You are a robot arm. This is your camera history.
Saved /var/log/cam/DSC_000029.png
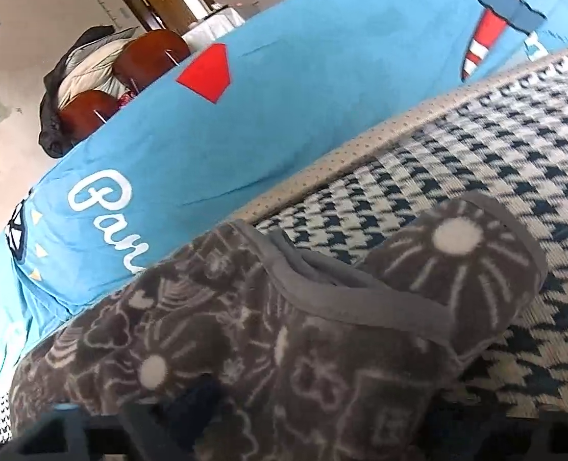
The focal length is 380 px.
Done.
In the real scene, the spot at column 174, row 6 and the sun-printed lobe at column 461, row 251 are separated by 4.504 m, point to point.
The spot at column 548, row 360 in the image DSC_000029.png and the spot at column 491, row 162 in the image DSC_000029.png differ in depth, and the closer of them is the spot at column 548, row 360 in the image DSC_000029.png.
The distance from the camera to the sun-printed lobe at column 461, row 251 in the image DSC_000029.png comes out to 0.112 m.
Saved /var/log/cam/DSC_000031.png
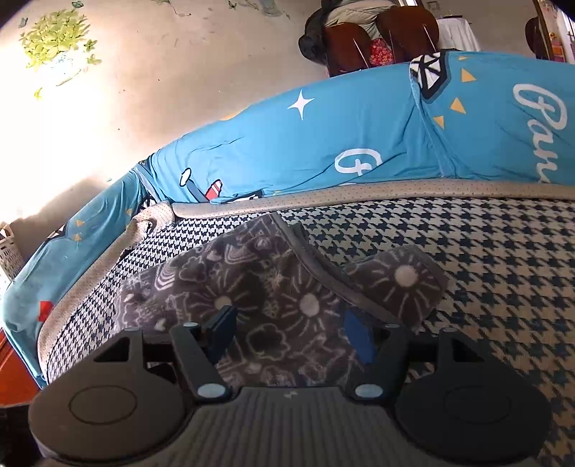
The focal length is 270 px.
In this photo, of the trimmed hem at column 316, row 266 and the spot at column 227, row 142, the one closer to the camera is the trimmed hem at column 316, row 266.
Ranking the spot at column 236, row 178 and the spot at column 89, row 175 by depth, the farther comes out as the spot at column 89, row 175.
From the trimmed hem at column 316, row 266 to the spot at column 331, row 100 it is 0.281 m.
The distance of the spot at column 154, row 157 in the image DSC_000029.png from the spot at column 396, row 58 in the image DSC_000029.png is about 0.264 m.
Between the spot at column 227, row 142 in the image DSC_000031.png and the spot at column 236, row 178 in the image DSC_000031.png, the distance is 0.077 m.
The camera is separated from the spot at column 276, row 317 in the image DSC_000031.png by 0.211 m.
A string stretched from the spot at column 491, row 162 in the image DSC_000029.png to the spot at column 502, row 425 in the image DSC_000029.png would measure 0.209 m.
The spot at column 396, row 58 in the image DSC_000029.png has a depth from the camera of 0.335 m.
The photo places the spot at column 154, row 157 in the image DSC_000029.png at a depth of 0.385 m.
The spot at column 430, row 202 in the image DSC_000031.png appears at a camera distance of 0.305 m.
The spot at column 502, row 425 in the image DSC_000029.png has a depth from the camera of 0.068 m.
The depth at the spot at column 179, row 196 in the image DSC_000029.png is 0.393 m.
